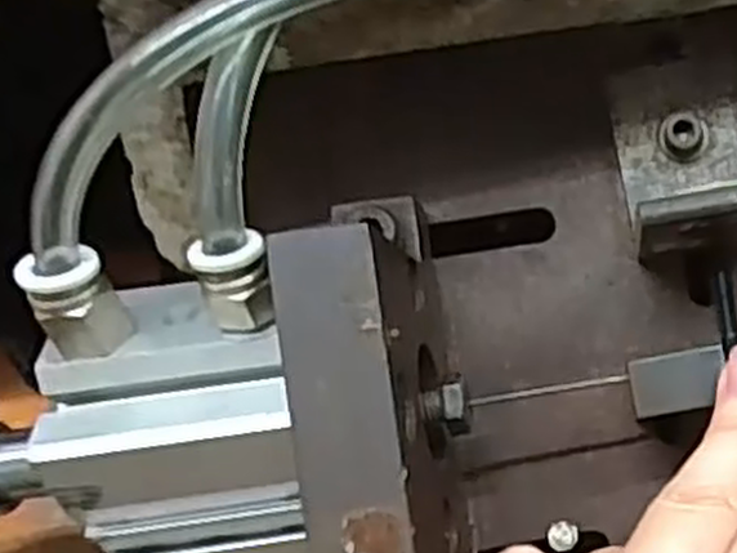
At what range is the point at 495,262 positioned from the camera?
10.47 inches

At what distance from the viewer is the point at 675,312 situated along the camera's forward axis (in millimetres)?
252

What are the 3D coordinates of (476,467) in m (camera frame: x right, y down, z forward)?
(0.028, 0.049, 0.261)

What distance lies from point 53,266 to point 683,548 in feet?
0.430

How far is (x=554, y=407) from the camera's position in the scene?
0.839 ft

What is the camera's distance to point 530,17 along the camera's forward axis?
0.941 ft

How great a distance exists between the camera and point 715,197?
0.205 metres

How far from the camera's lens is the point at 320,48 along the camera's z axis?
0.302 metres

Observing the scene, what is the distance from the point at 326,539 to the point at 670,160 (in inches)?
5.10

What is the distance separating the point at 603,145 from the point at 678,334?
53mm

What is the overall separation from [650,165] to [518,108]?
3.9 cm

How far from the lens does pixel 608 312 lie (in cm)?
25.7

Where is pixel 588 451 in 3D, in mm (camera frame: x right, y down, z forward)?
(56, 45, 254)

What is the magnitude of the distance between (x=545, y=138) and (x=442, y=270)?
0.044m

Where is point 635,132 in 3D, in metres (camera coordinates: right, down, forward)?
(0.068, -0.038, 0.256)

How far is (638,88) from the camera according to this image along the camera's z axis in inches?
10.15

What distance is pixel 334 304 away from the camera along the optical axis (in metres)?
0.200
